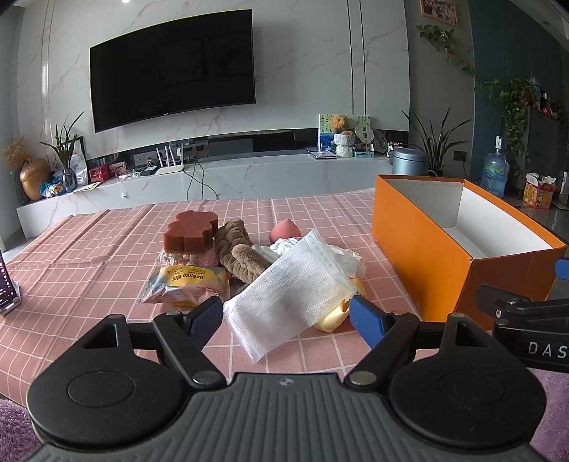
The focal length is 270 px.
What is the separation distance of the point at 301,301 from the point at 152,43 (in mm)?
1877

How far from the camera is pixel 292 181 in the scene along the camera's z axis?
1.64m

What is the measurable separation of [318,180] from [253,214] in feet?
3.68

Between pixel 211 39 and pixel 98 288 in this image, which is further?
pixel 211 39

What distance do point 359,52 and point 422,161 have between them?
0.89m

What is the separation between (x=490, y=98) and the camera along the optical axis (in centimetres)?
156.9

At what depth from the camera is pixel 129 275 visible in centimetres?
40.3

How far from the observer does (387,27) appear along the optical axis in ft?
4.51

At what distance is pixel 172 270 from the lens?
1.157 feet

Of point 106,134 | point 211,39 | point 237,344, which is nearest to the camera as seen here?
point 237,344

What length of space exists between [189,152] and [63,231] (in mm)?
1226

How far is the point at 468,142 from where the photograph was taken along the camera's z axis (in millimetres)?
1835

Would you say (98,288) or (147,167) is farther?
(147,167)

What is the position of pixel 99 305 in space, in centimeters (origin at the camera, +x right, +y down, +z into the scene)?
(-29.0, 10.9, 33.0)

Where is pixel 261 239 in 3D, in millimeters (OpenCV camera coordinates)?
(-45, 7, 497)

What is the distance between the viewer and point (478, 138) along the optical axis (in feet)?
5.86

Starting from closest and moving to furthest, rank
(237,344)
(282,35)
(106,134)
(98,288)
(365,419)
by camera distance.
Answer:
1. (365,419)
2. (237,344)
3. (98,288)
4. (282,35)
5. (106,134)

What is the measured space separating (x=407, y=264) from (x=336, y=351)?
16.1 centimetres

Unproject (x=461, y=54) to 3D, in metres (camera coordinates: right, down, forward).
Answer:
(1.476, -1.519, 1.450)

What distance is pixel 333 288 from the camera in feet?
0.87

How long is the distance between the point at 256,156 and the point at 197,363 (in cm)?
177.7

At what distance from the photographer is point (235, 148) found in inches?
69.15
